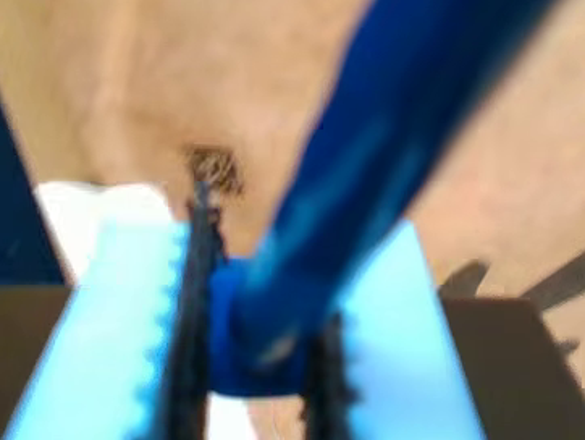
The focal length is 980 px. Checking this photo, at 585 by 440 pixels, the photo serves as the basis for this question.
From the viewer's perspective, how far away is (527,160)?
0.284 metres

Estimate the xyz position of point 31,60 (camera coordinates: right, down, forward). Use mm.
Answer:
(-78, -48, 298)

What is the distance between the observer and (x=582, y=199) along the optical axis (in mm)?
287

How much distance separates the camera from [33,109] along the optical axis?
306 millimetres

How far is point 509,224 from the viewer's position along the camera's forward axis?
11.59 inches

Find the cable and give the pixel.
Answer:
(433, 65)

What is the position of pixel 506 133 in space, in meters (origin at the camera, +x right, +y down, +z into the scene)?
(0.061, -0.024, 0.281)

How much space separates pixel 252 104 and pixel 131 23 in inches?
1.62

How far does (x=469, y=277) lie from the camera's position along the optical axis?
0.307 meters

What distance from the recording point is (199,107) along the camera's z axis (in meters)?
0.289

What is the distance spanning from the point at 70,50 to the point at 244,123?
0.056 metres

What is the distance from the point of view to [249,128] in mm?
289

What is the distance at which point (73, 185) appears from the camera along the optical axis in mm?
316

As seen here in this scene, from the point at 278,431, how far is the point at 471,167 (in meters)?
0.134
